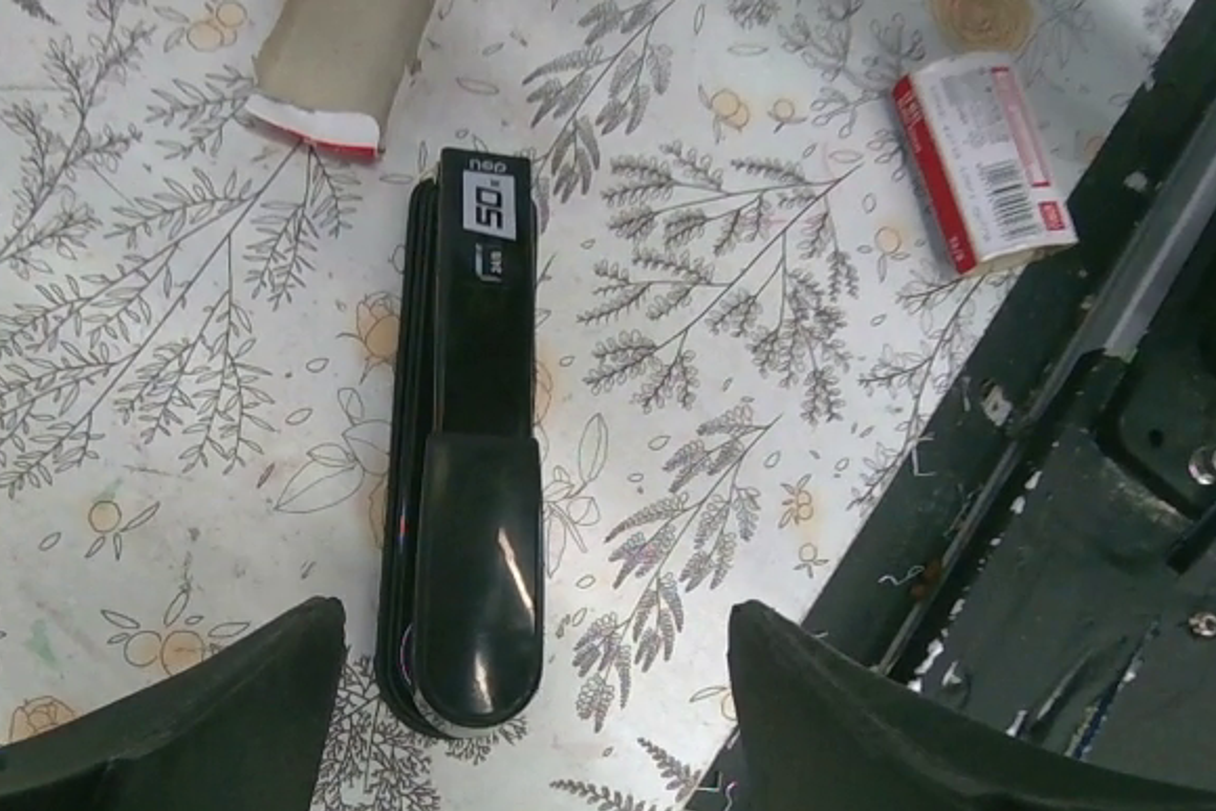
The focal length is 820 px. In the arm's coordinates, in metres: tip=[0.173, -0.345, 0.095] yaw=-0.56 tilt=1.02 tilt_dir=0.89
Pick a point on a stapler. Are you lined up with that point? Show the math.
Stapler: at (460, 575)
Spot straight below the gripper: (509, 617)
Offset right in the image ≈ -0.010 m
Offset up in the image ≈ 0.009 m
Image right, in the arm's axes = (cos(yaw), sin(yaw)) = (cos(-0.56), sin(-0.56)) = (0.847, -0.531)
Image up, in the arm's axes = (-sin(yaw), cos(yaw)) = (0.531, 0.847)
Move = offset right * image right + offset up * image up = -0.010 * (0.847, -0.531) + 0.009 * (0.531, 0.847) = (-0.004, 0.013) m
Target = tip + move = (0.173, -0.345) + (-0.004, 0.013) = (0.169, -0.332) m
Distance to move = sqrt((-0.004)^2 + 0.013^2) = 0.014 m
Lined up (within 0.02 m)? 0.014 < 0.02, so yes
